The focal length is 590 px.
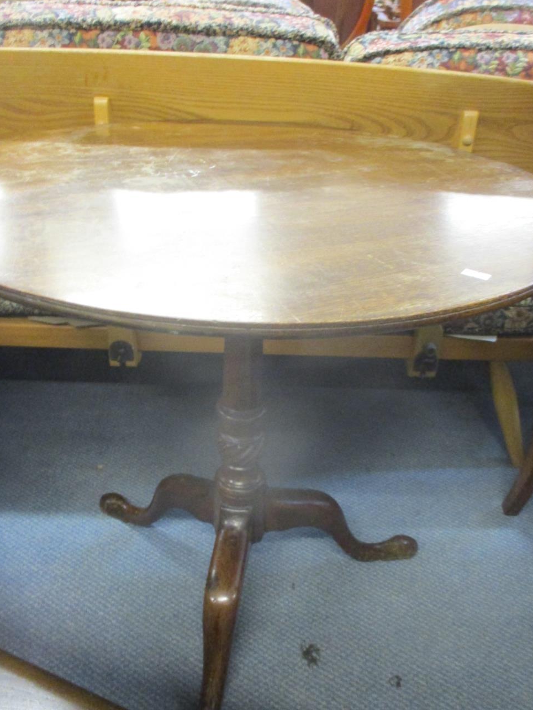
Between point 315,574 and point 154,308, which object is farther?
point 315,574

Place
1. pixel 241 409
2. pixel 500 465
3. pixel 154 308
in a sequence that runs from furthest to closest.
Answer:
1. pixel 500 465
2. pixel 241 409
3. pixel 154 308

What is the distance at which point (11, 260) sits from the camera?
616mm

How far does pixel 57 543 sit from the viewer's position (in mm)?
1190

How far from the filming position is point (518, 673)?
0.99m

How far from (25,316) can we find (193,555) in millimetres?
644

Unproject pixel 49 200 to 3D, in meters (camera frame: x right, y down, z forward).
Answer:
(-0.29, -0.20, 0.77)

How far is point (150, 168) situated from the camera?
3.06 feet

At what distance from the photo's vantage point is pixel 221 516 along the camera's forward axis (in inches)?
40.9

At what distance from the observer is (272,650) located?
101 cm

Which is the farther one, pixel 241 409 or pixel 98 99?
pixel 98 99

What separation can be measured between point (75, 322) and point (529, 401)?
1254mm

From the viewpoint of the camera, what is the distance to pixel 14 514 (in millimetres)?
1252

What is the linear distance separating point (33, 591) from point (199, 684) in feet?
1.21

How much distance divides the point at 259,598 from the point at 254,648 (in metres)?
0.10

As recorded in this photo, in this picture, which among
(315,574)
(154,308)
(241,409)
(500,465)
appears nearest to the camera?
(154,308)

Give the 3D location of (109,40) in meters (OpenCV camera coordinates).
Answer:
(-0.33, -0.66, 1.25)

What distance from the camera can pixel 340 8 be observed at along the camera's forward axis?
12.6 feet

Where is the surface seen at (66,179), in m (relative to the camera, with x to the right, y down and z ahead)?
(-0.29, -0.26, 0.86)

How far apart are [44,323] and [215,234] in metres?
0.75

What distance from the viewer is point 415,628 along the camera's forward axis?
3.46 feet

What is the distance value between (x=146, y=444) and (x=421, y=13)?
2.20m

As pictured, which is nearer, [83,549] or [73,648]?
[73,648]
